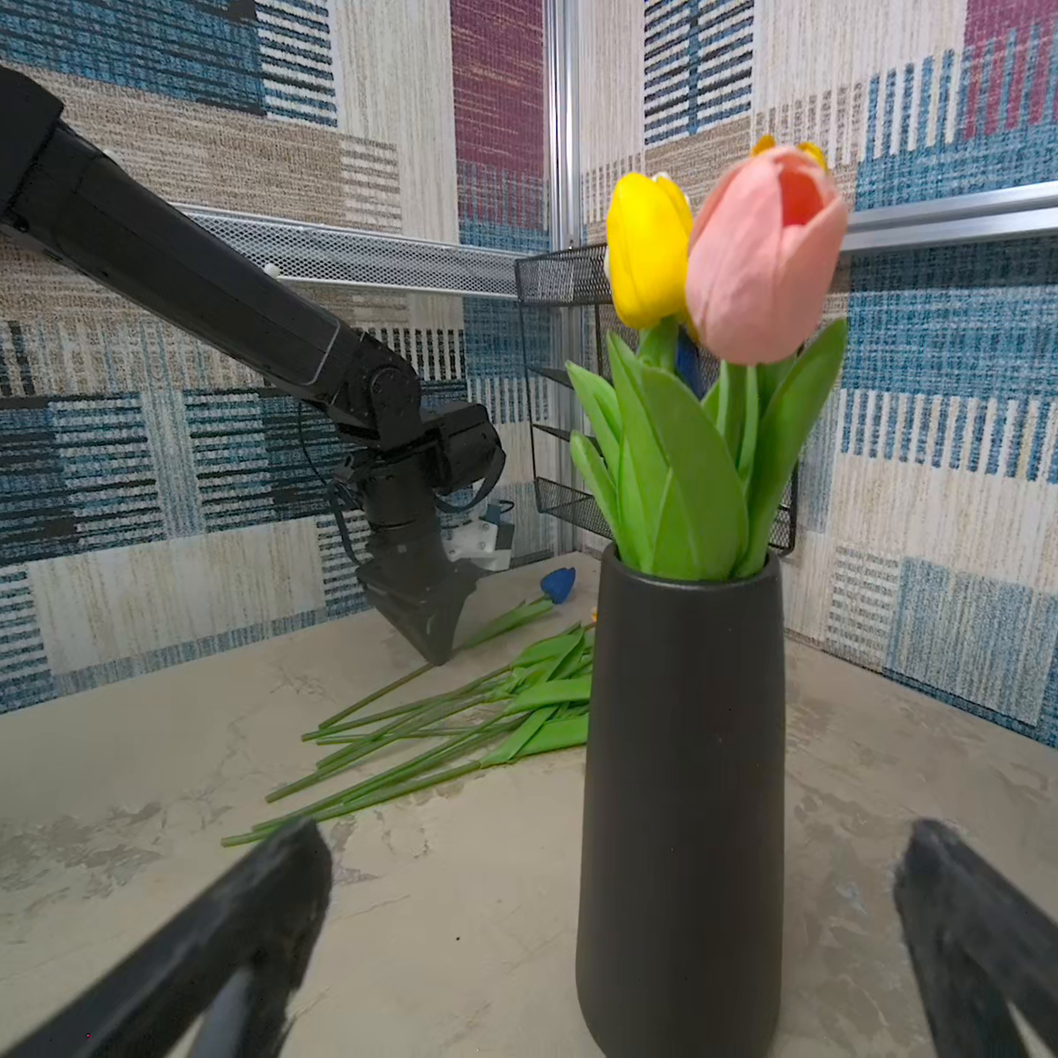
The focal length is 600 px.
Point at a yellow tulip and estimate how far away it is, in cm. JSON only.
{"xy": [648, 226], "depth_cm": 18.4}
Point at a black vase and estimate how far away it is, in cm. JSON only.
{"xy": [683, 839], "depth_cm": 22.3}
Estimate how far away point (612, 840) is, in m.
0.238
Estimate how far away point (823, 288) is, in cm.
14.3
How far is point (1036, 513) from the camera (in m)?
0.494
